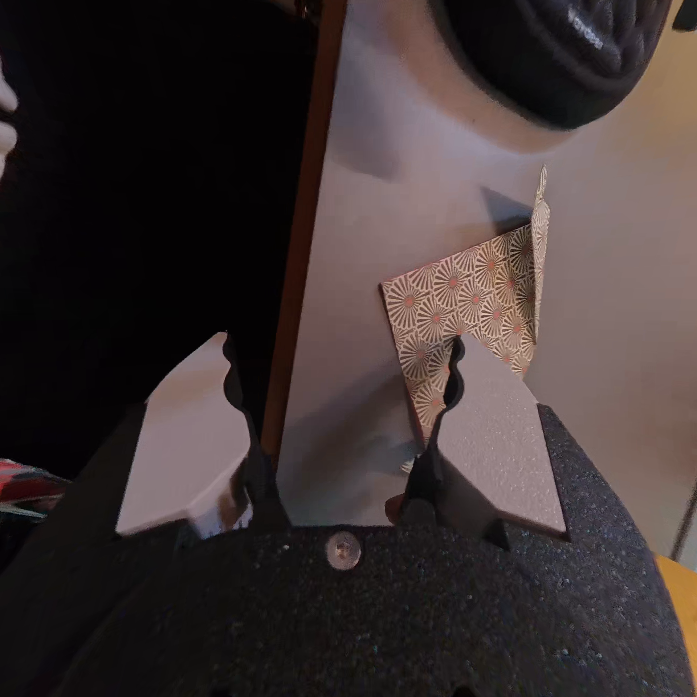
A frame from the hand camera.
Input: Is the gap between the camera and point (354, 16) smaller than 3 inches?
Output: no
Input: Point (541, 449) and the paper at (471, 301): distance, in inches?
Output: 3.3 inches
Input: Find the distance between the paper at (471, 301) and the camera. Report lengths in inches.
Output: 5.5 inches
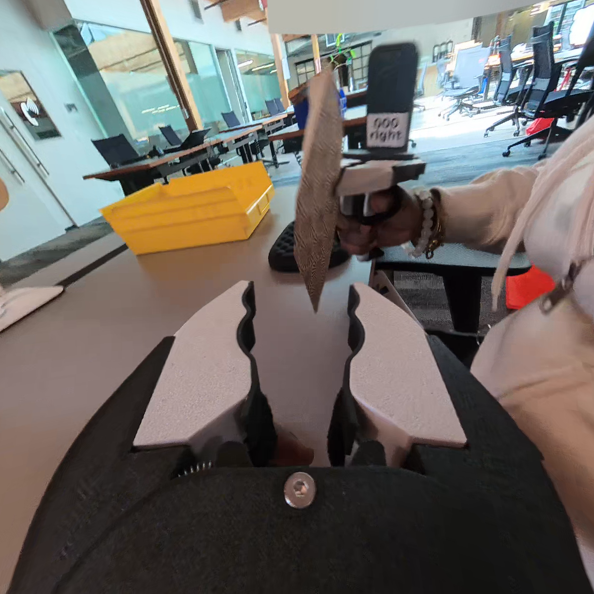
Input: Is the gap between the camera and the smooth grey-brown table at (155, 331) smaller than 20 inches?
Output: yes
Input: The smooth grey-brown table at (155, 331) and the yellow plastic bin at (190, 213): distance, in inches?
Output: 10.2 inches
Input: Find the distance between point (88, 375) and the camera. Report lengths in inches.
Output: 11.6 inches
